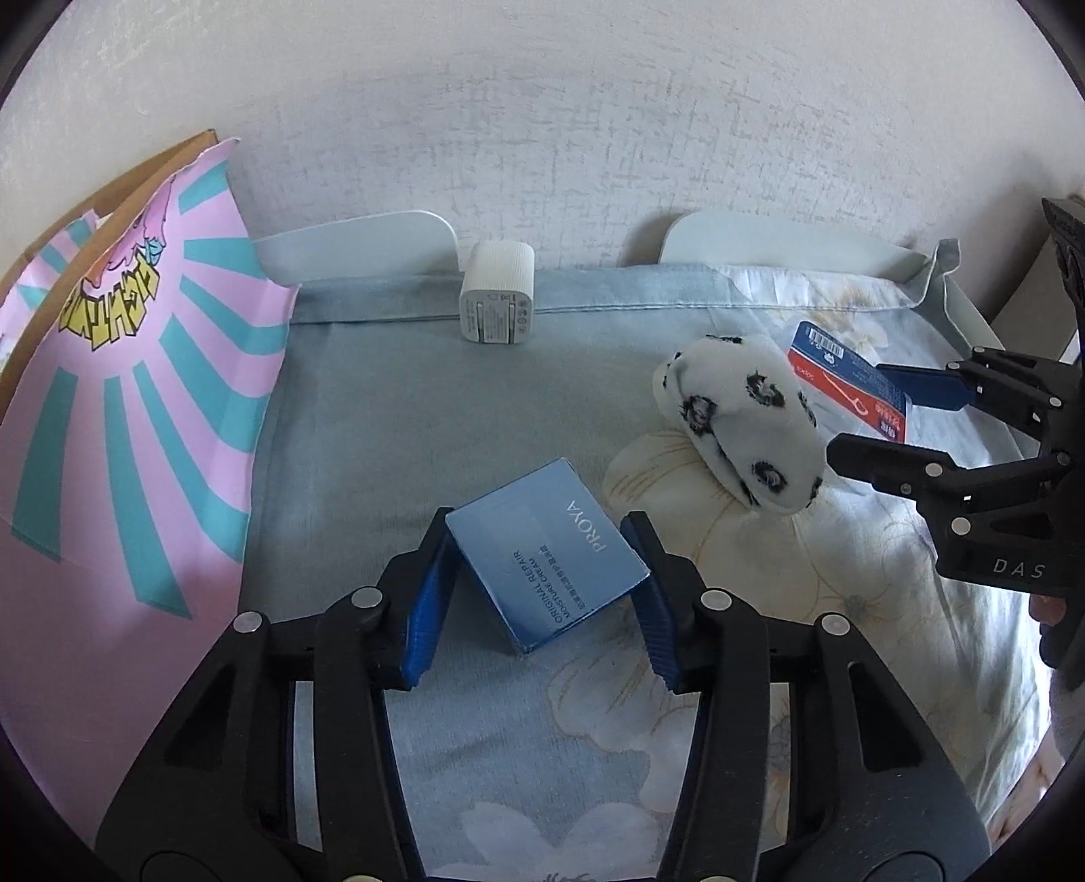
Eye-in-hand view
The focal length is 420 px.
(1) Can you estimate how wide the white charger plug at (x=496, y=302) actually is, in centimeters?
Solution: 2.9 cm
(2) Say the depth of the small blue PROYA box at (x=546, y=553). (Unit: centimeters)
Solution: 9.4 cm
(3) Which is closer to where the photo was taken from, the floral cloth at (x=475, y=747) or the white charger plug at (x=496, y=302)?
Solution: The floral cloth
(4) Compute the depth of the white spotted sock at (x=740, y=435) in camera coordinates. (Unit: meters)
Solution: 0.135 m
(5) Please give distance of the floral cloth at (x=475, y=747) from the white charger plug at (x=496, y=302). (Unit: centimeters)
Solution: 15.7 cm
